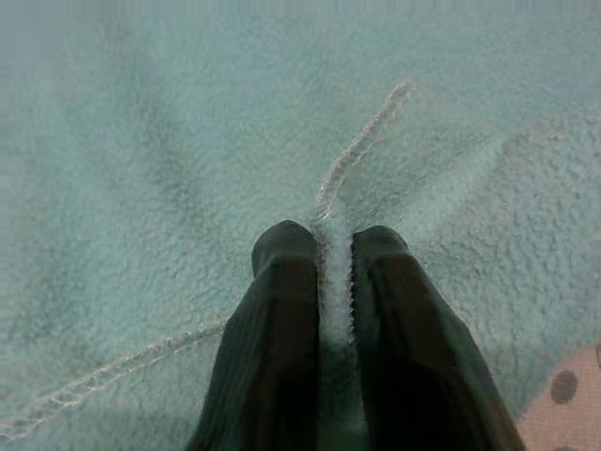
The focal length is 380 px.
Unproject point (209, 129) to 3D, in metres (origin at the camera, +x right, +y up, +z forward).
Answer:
(-0.027, 0.027, 0.111)

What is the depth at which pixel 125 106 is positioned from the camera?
0.369ft

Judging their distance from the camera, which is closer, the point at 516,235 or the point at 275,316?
the point at 275,316

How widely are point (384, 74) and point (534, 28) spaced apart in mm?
55

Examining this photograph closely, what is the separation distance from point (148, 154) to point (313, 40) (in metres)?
0.062

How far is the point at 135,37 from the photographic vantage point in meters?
0.117

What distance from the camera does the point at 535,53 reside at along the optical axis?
0.403ft

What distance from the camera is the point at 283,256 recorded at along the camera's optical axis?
2.99 inches

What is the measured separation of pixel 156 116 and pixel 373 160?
65mm

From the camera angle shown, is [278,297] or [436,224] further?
[436,224]

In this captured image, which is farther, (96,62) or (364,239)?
(96,62)

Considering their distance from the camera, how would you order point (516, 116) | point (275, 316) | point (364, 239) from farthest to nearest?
point (516, 116) > point (364, 239) > point (275, 316)

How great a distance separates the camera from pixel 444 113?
0.112 m

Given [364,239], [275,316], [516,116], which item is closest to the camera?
[275,316]

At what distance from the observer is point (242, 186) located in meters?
0.107

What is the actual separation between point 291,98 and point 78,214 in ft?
0.224

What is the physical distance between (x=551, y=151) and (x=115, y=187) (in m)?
0.118

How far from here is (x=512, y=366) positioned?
3.28 inches

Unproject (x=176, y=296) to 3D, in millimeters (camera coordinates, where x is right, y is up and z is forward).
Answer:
(-32, -19, 96)

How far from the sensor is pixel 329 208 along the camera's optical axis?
0.101 meters

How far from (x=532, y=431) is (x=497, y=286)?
31 mm

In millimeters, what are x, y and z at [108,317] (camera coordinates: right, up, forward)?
(-48, -23, 94)

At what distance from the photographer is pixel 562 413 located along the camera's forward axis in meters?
0.084
